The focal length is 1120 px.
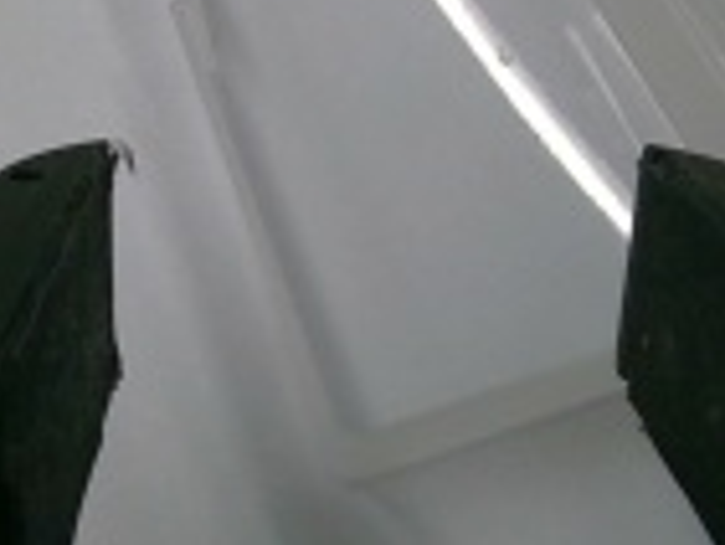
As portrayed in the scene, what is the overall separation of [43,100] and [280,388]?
0.064 m

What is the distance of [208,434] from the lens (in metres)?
0.158

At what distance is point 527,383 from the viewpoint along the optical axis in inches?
6.34

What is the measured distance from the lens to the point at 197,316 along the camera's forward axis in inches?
6.50

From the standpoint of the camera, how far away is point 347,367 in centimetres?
16.2

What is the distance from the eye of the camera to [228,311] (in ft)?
0.544

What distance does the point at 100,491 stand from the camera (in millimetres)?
154

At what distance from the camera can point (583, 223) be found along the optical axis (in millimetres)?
172

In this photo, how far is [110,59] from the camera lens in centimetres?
18.5

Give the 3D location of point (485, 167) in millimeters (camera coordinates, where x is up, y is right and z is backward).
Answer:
(17, 19, -176)

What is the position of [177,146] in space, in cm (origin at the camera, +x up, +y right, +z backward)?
(2.0, -3.0, -17.8)

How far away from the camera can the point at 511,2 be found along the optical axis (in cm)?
18.9

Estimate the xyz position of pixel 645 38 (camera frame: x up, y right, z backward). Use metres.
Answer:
(0.039, 0.046, -0.186)

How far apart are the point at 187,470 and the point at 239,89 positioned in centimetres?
6.3

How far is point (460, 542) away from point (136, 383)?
50 mm

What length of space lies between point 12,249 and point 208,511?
0.081 meters
